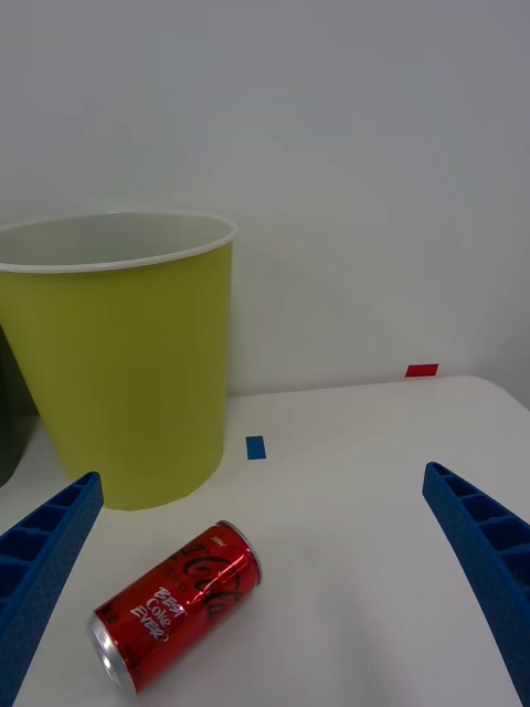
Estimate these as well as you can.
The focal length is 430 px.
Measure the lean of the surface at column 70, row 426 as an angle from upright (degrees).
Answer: 6 degrees.
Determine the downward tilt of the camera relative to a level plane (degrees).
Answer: 27 degrees.
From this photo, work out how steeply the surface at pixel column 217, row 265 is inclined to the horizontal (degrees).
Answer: 79 degrees.
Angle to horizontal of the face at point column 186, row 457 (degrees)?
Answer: 86 degrees.
